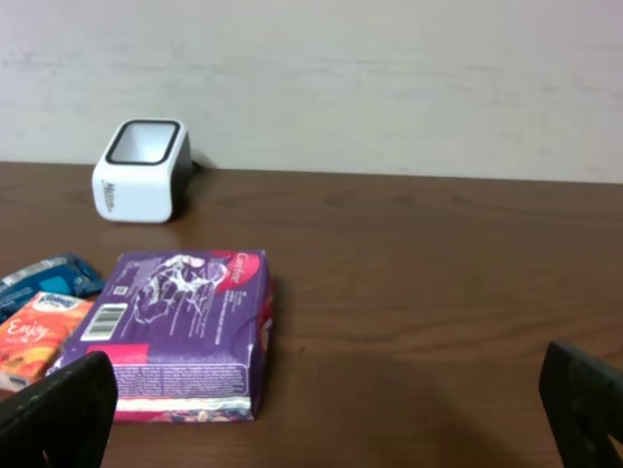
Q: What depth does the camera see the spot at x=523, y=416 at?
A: Roughly 27.1 centimetres.
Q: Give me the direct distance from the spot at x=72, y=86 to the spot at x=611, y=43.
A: Estimated: 69.0 centimetres.
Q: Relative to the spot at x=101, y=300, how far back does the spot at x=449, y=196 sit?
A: Just about 26.3 centimetres.
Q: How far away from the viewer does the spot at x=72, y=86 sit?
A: Looks like 56.6 centimetres.
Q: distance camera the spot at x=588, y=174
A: It's 58.4 centimetres away.
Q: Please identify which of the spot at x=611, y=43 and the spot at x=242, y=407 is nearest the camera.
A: The spot at x=242, y=407, it seems.
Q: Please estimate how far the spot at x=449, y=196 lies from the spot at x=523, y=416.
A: Roughly 32.6 centimetres in a straight line.
